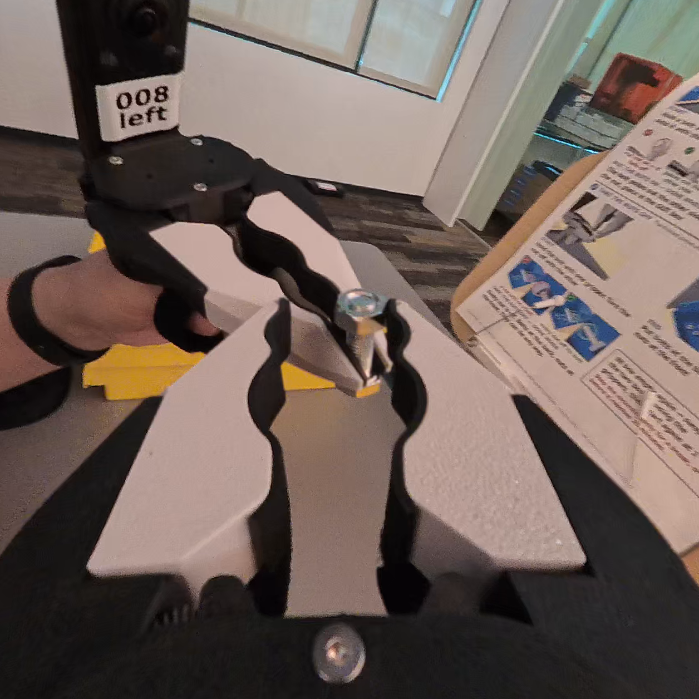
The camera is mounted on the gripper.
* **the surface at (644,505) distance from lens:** 34.1cm
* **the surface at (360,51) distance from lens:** 283.7cm
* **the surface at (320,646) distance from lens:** 5.2cm
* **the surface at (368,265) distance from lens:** 83.9cm
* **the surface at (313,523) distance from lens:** 41.0cm
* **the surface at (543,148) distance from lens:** 368.2cm
